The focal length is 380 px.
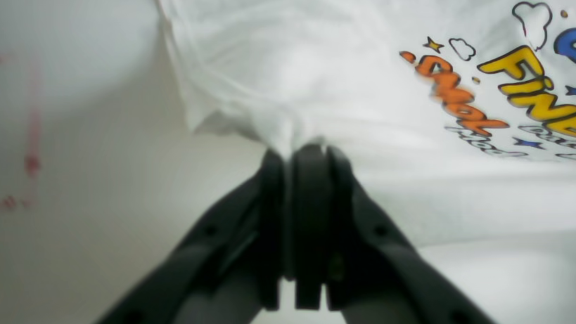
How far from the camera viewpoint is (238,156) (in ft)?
1.169

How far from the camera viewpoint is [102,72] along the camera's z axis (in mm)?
376

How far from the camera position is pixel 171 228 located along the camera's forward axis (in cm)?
31.7

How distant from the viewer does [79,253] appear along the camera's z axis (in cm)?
29.8

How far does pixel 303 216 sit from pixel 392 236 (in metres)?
0.023

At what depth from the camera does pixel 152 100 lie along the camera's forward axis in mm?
371

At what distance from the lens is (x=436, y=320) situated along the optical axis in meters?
0.060

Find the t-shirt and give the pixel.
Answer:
(335, 85)

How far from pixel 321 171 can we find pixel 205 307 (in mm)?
47

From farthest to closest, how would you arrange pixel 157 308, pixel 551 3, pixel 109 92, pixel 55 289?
pixel 551 3 > pixel 109 92 > pixel 55 289 > pixel 157 308

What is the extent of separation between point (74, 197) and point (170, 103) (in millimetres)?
118

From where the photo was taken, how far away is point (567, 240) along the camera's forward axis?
36.0cm

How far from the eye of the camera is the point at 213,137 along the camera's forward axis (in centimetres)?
36.2

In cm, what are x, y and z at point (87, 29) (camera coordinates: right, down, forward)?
(-19.7, -12.9, 39.6)

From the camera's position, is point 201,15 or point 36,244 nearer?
point 36,244

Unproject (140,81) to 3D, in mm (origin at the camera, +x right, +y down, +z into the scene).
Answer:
(-140, -76, 377)

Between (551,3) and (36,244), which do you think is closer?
(36,244)

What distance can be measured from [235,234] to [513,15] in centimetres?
52.2
